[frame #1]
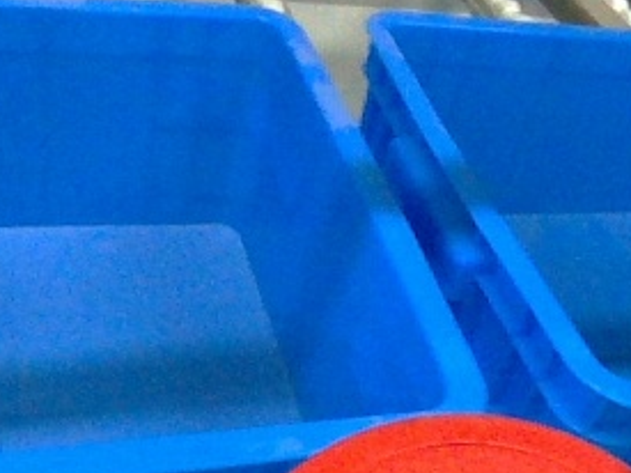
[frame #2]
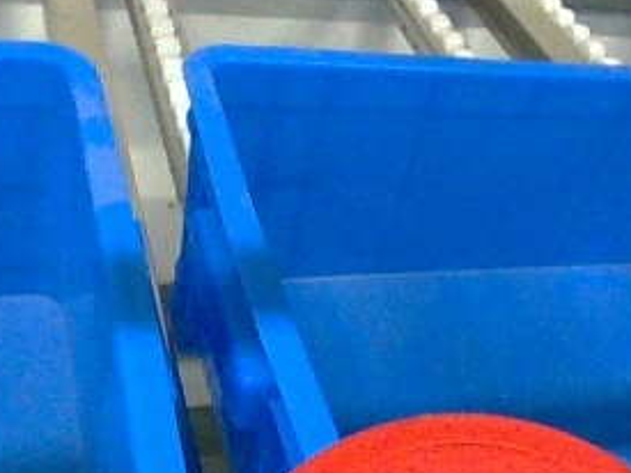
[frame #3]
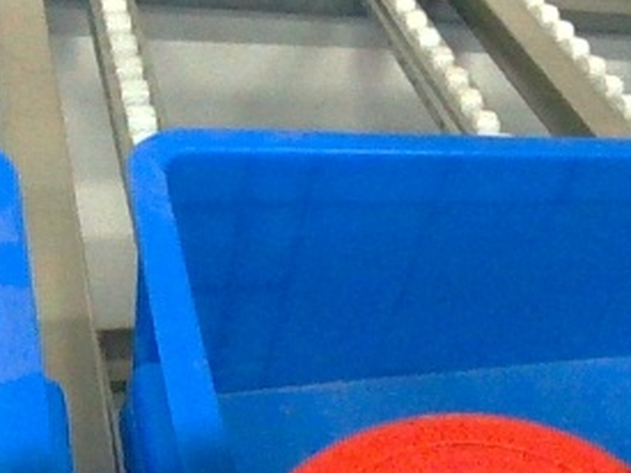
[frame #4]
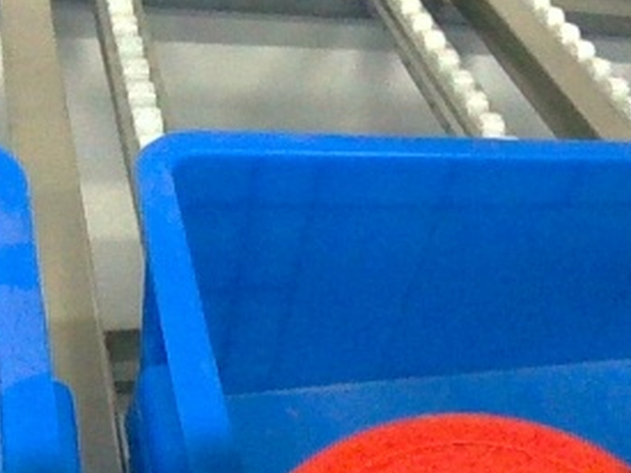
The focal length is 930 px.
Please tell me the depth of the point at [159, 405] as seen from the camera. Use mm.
Around 314 mm.
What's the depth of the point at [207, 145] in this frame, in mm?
Around 393 mm.
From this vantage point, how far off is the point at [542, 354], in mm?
Around 550 mm.
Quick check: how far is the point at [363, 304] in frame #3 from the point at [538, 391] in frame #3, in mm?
Around 139 mm.
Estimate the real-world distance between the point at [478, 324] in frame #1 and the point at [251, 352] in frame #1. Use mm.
Around 165 mm.
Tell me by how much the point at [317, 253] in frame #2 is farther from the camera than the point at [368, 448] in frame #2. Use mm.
Around 527 mm.
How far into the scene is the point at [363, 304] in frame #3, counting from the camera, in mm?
Around 476 mm.
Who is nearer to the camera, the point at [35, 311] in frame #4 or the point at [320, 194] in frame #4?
The point at [35, 311] in frame #4.
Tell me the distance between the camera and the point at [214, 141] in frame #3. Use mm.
Around 395 mm.
